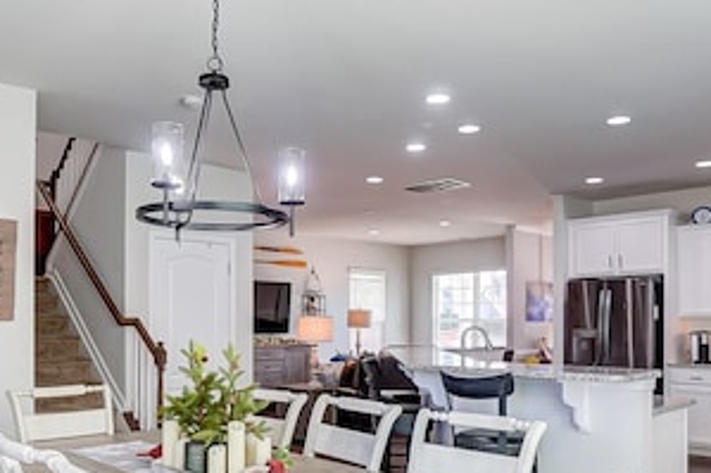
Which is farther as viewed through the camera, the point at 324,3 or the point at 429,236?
the point at 429,236

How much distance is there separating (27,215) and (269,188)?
3364 mm

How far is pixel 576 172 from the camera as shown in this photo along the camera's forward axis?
6.85 m

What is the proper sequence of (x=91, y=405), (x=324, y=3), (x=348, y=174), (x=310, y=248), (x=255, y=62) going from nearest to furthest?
(x=324, y=3)
(x=255, y=62)
(x=91, y=405)
(x=348, y=174)
(x=310, y=248)

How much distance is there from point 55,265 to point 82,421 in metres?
3.97

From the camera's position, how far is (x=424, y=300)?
1296 cm

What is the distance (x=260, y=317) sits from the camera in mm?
10600

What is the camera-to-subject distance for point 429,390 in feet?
14.3

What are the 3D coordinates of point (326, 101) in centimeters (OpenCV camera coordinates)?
(-18, -82, 468)

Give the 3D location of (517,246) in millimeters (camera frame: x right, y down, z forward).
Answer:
(2379, 177, 10918)

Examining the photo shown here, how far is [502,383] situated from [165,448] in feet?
5.68

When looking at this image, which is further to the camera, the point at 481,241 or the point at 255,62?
the point at 481,241

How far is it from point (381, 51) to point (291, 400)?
6.03ft

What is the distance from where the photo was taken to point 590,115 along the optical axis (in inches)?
198

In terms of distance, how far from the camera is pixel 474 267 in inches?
482

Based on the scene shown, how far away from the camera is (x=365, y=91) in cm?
448

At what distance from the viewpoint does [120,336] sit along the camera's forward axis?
5.79 metres

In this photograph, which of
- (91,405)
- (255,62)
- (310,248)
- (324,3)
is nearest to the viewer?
(324,3)

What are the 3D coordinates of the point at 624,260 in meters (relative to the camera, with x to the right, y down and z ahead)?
(2.73, 0.27, 7.53)

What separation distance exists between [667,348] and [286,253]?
596 centimetres

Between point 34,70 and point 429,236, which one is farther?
point 429,236

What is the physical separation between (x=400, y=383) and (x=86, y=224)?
3.12 m

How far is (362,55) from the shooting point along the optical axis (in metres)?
3.93
